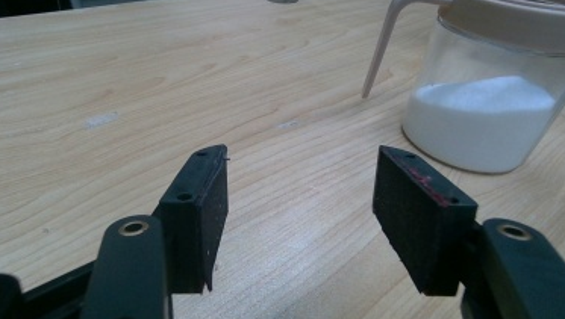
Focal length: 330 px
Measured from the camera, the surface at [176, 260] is 3 inches away.
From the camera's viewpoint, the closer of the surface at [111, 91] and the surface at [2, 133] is the surface at [2, 133].
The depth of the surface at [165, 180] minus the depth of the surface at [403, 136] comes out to -2 inches.
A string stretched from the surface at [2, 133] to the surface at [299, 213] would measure 8 inches.
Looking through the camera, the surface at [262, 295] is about 5 inches away.
